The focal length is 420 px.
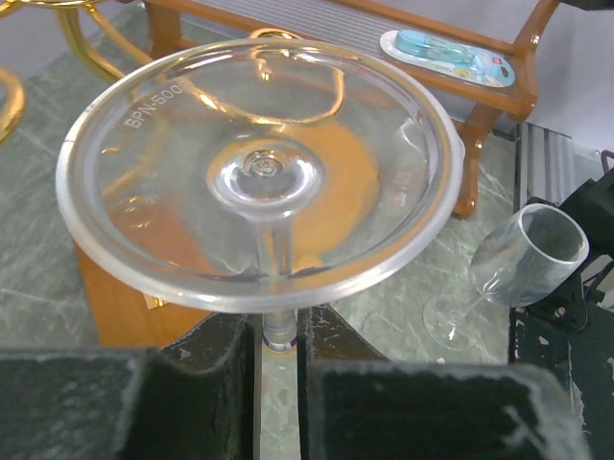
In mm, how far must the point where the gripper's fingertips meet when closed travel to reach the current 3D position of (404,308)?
344

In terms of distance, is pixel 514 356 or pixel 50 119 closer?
pixel 514 356

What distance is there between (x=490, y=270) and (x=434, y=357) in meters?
0.128

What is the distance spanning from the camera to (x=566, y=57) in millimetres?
621

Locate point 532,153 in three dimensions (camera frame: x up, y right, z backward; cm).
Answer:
(12.4, 36.9, -67.4)

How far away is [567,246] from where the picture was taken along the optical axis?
13.17 inches

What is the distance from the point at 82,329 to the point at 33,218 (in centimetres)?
15.1

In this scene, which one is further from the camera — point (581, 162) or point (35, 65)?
point (581, 162)

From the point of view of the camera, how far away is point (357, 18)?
52.2 cm

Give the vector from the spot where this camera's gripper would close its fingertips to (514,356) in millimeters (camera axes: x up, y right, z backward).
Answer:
(-121, 235, -304)

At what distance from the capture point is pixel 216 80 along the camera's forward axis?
0.312 ft

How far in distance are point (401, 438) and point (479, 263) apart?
0.379 meters

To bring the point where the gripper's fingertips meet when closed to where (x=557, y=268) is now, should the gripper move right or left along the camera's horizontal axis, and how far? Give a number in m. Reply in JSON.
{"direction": "right", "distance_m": 0.198}

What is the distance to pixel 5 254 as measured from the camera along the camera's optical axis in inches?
16.54

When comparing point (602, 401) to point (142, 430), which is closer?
point (142, 430)

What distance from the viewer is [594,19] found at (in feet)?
1.884

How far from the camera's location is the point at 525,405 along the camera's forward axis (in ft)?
0.105

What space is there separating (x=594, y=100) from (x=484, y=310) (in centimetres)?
42.7

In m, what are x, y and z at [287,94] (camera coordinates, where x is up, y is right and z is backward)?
(0.031, -0.005, -0.096)

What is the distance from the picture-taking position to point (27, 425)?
31mm

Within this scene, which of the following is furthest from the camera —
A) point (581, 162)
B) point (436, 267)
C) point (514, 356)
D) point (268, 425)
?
point (581, 162)

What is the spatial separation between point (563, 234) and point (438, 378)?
363 millimetres

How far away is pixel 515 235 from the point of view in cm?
32.4

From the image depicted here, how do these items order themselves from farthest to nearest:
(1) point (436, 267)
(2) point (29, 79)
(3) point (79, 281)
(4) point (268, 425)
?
(2) point (29, 79), (1) point (436, 267), (3) point (79, 281), (4) point (268, 425)

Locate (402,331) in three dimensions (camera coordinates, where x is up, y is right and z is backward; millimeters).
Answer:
(-110, 103, -448)

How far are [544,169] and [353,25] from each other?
38.2cm

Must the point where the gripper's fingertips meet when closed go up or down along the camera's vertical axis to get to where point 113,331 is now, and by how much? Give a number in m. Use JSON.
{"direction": "down", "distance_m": 0.074}
